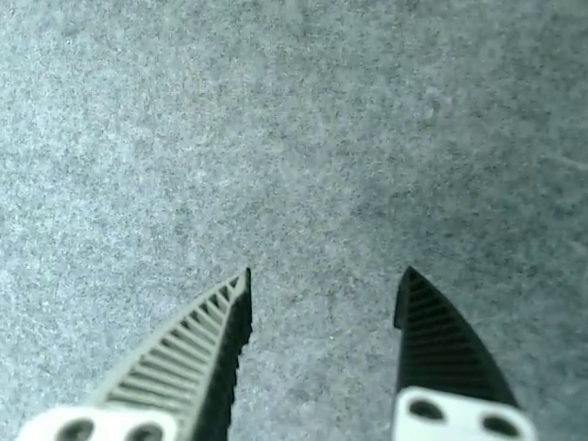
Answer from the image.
Query: Answer this for the image: the point at (x=96, y=351) closer to the camera than the point at (x=146, y=415)? Answer yes or no.
Result: No
Query: Tell me the distance from the camera to the point at (x=73, y=24).
Result: Roughly 27.0 cm
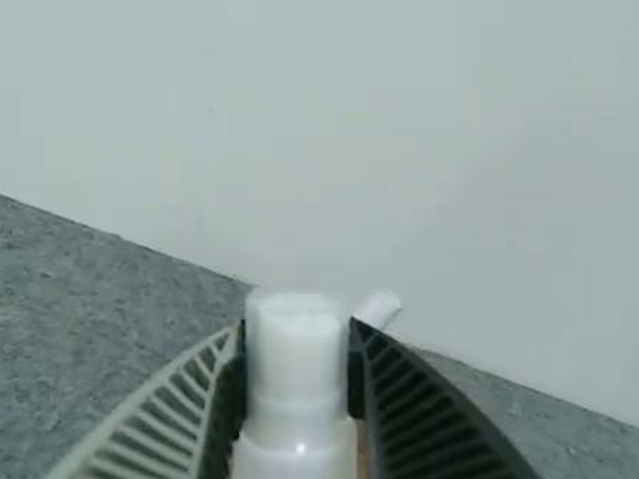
Query: Answer this for the image: the point at (x=282, y=157) closer to the camera than the point at (x=551, y=298)? Answer yes or no.
Result: Yes
Query: Tell me the distance from the camera to the point at (x=29, y=412).
Result: Roughly 33.6 cm
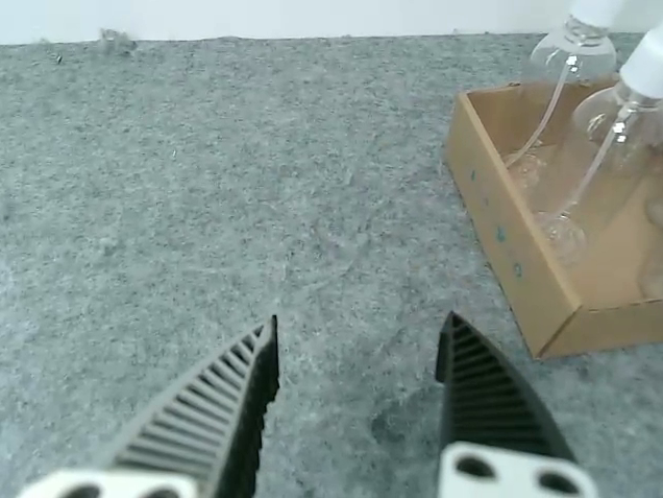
Query: Answer this for the image: the point at (x=410, y=437) closer to the camera than the point at (x=230, y=324)? Answer yes or no.
Result: Yes
Query: Tell me the distance from the camera to the point at (x=190, y=396).
Result: Roughly 9.3 cm
